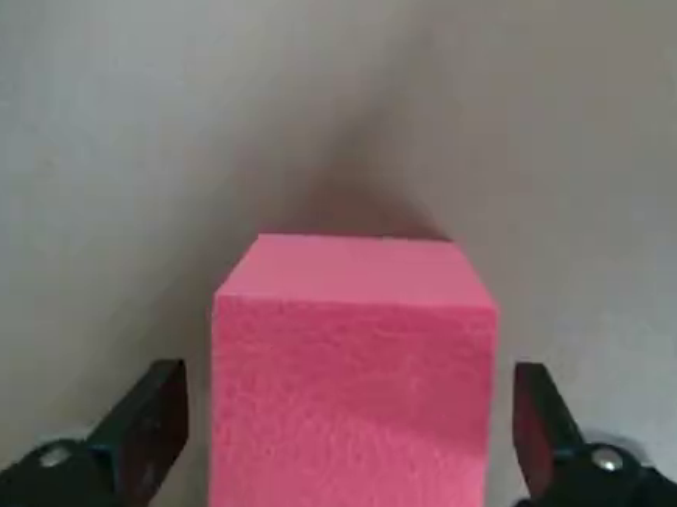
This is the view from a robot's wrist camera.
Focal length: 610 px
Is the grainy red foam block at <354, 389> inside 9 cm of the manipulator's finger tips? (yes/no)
yes
